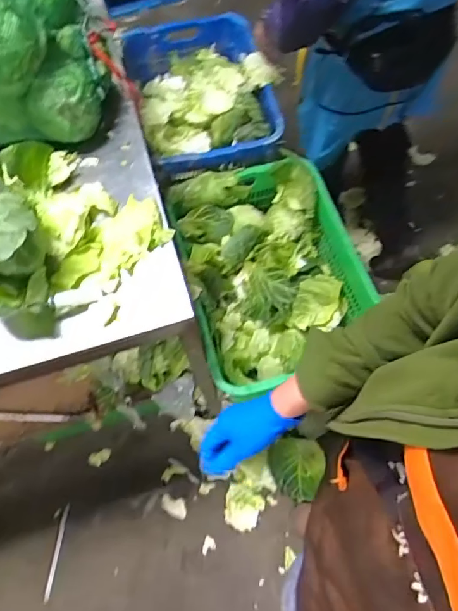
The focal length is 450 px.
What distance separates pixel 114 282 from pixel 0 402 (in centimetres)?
49.9

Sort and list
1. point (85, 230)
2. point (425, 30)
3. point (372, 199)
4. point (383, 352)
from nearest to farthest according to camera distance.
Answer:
1. point (383, 352)
2. point (85, 230)
3. point (425, 30)
4. point (372, 199)

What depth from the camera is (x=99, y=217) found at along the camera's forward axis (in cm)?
90.5

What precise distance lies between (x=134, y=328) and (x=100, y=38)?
27.56 inches

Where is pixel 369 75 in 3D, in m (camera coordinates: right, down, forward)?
(0.322, -0.528, 1.040)

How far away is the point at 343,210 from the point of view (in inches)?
67.80

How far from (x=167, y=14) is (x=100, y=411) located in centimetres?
217.3

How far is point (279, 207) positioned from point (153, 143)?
0.408 meters

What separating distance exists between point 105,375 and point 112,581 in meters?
0.650

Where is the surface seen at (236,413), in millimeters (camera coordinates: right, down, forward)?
(9, 141, 591)

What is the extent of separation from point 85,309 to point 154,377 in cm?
32.1

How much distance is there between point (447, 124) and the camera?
165.8cm

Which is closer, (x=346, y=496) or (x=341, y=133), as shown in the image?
(x=346, y=496)

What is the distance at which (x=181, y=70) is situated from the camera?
141.6cm

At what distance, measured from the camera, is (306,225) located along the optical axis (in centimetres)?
117.4

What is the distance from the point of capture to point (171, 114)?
4.331 feet

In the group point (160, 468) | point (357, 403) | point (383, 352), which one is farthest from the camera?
point (160, 468)

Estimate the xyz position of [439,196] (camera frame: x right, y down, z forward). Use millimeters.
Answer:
(797, -412, 1717)

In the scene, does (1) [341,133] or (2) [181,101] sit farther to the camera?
(2) [181,101]

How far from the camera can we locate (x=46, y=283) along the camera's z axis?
83.6 centimetres

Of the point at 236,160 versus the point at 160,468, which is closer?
the point at 236,160

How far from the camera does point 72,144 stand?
98.1 centimetres

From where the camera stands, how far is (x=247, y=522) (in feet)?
4.360
